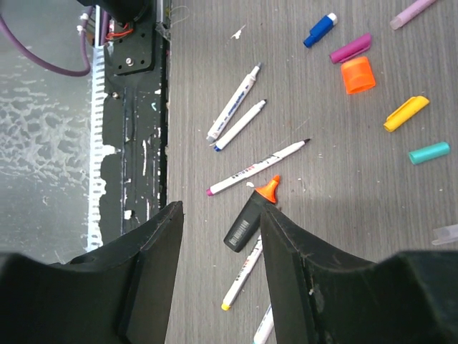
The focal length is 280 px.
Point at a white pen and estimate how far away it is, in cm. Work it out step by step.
Location: (248, 82)
Edge pixels: (208, 141), (261, 63)
Size in the image = sqrt((261 - 208)**2 + (141 - 63)**2) = 94 px
Actual size ~ 11.2 cm
Depth = focal length * actual size / size in the image = 280 * 11.2 / 94 = 33.4 cm
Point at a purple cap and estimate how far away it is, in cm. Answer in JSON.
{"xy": [361, 44], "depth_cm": 28.8}
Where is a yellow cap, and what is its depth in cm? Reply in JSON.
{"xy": [418, 102], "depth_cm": 26.5}
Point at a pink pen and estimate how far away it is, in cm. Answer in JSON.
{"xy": [401, 21], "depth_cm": 27.8}
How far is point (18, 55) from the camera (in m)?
0.510
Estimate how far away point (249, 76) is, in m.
0.332
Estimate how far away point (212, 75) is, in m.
0.361
